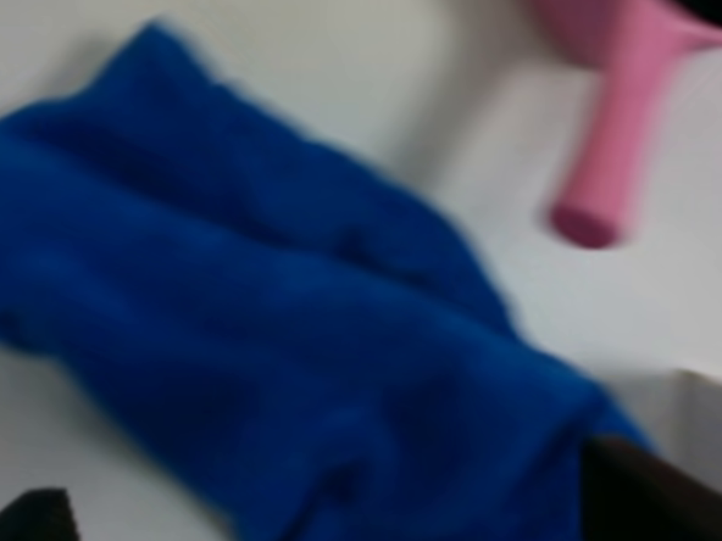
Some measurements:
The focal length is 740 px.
Prompt: How far is point [467, 106] from where the picture was taken?
Options: 52.9 cm | 24.4 cm
Response: 24.4 cm

Prompt: Checking: how far is point [110, 469] from my camera right now?
Options: 9.3 cm | 20.0 cm | 13.6 cm
Response: 20.0 cm

Prompt: point [185, 407] further than 9 cm from cam
Options: Yes | No
Response: Yes

